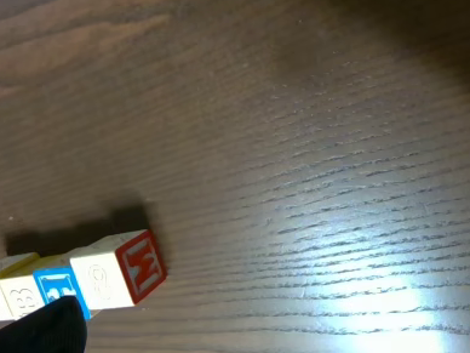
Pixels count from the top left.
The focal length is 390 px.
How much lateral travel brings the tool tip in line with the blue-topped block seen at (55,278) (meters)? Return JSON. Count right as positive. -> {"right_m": -0.113}
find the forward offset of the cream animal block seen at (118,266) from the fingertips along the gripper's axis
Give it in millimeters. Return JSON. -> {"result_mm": 81}
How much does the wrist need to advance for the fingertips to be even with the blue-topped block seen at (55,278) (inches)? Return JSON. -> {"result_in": 3.6}
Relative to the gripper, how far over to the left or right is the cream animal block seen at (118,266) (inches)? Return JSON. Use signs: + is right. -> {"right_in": -2.9}
